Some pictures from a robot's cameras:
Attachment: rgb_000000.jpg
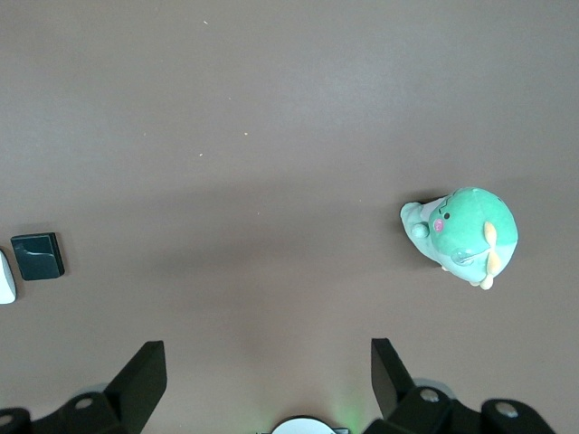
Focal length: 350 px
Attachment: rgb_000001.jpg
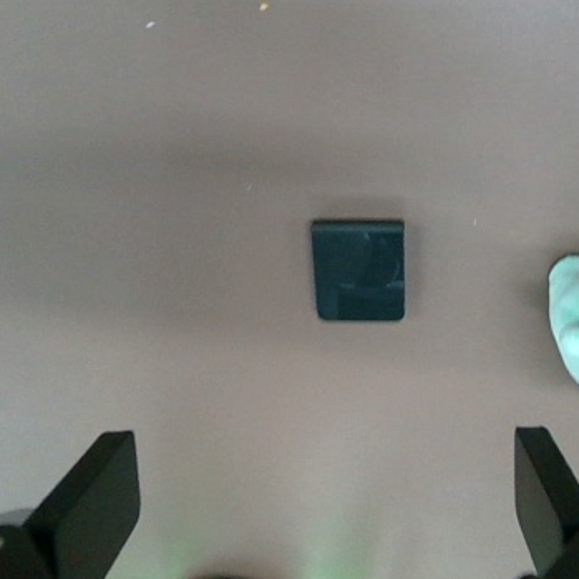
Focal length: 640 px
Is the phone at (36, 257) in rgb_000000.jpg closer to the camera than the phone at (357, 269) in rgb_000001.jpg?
nope
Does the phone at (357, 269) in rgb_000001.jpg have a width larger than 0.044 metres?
yep
